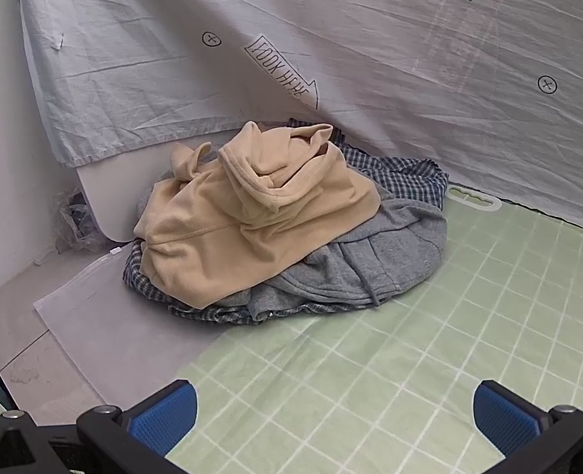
Query: Please verify whether the lens is less than 100 cm from the spot at pixel [145, 321]. (yes/no)
Result: yes
Query: What's the range from the camera to the soft tan hoodie seen at [250, 218]? In cm, please. Answer "can't see it" if you can't see it.
Result: 38.5
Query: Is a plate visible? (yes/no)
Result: no
Query: how far away is the grey drawstring sweatshirt seen at [369, 264] from the camera in this shot
In cm, please. Answer "can't see it" if you can't see it.
Result: 43.5
Query: From the camera's point of view, how much farther is the spot at pixel [246, 388] than the spot at pixel [521, 411]? In cm, please.
Result: 25.6
Query: Where in the image can you see the creased grey sheet? Answer "can't see it" if you can't see it.
Result: [448, 61]
